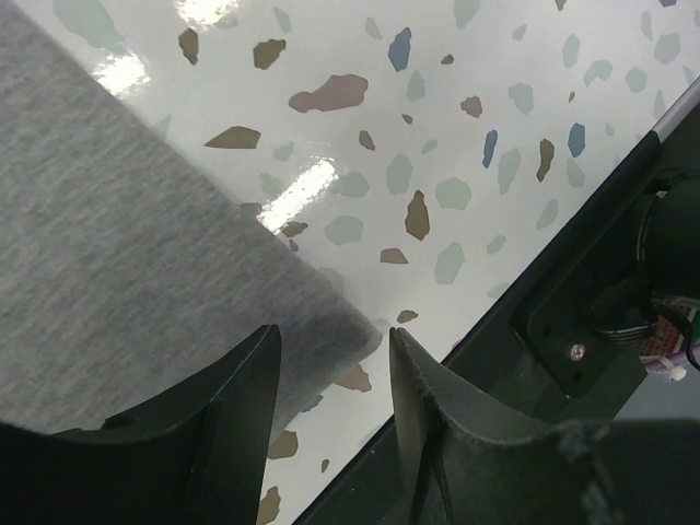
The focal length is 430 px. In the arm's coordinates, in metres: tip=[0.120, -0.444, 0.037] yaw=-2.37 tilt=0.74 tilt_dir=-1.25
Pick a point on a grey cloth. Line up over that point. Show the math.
Grey cloth: pixel (137, 273)
Spot straight below the gripper: (312, 316)
Offset right in the image ≈ -0.061 m
Offset up in the image ≈ 0.022 m
Image right, in the arm's axes = (cos(yaw), sin(yaw)) = (cos(-2.37), sin(-2.37)) = (-0.717, -0.697)
Image up, in the arm's axes = (-sin(yaw), cos(yaw)) = (0.697, -0.717)
Move = offset right * image right + offset up * image up = -0.061 * (-0.717, -0.697) + 0.022 * (0.697, -0.717) = (0.059, 0.027) m
Target = tip + move = (0.120, -0.444) + (0.059, 0.027) = (0.179, -0.417) m
Distance to move = sqrt(0.059^2 + 0.027^2) = 0.065 m
Lined up already (within 0.02 m)? 0.065 >= 0.02, so no
